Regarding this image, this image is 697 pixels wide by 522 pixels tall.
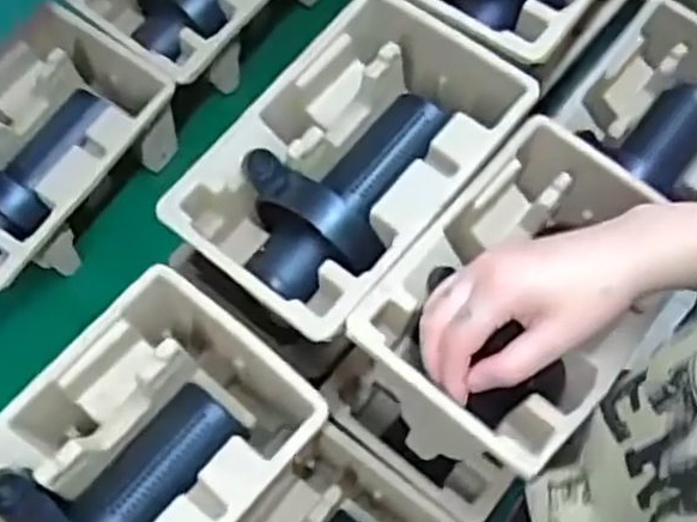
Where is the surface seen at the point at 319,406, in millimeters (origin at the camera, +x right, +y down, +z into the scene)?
(-17, 84, 473)

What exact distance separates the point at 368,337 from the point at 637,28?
41.7 cm

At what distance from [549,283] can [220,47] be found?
0.380 meters

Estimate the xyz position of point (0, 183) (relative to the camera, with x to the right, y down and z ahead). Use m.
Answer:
(-0.273, -0.060, 0.656)

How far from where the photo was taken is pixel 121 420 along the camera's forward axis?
499mm

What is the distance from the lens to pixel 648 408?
0.362 meters

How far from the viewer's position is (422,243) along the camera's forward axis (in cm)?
51.4

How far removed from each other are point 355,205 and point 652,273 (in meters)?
0.187

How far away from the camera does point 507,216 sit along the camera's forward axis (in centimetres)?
70.0

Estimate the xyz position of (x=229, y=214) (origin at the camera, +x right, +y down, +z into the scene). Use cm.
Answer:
(-7.9, -3.0, 55.5)

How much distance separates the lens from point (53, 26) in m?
0.699

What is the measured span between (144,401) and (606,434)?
26.8cm

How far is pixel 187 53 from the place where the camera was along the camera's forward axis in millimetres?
704

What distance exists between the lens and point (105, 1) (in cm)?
73.5

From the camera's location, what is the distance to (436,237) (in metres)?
0.519

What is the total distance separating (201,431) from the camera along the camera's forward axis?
1.616 feet
